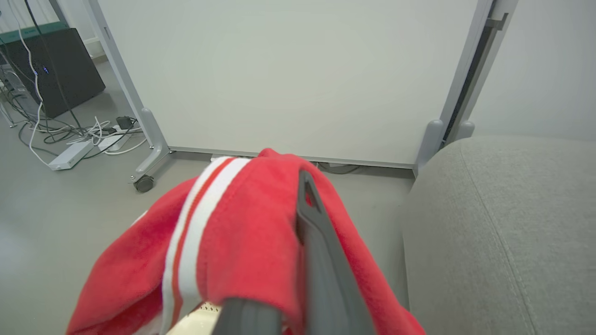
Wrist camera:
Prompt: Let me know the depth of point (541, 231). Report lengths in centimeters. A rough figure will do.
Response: 22 cm

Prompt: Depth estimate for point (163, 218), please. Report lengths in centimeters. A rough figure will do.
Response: 8 cm

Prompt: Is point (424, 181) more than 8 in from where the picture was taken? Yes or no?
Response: Yes

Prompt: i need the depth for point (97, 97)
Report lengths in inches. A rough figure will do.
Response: 65 in

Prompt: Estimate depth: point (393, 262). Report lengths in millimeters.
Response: 562 mm

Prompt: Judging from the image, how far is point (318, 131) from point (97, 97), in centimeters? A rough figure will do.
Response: 186 cm

